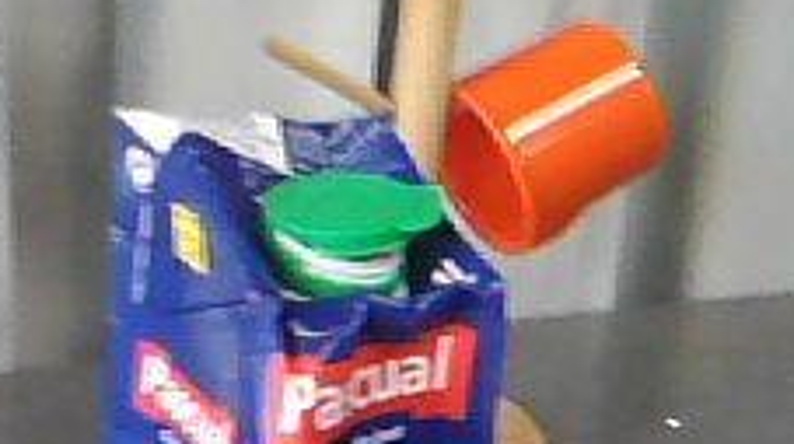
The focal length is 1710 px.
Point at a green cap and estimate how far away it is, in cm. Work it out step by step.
Pixel: (341, 222)
Endpoints: (271, 232), (421, 232)
Size in pixels = 421 - 271 = 150 px
Physical size ≈ 2.8 cm
Depth = focal length × physical size / size in pixels = 1710 × 2.8 / 150 = 31.9 cm
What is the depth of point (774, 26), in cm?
84.8
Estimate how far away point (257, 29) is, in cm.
74.1
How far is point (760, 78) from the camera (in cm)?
85.9
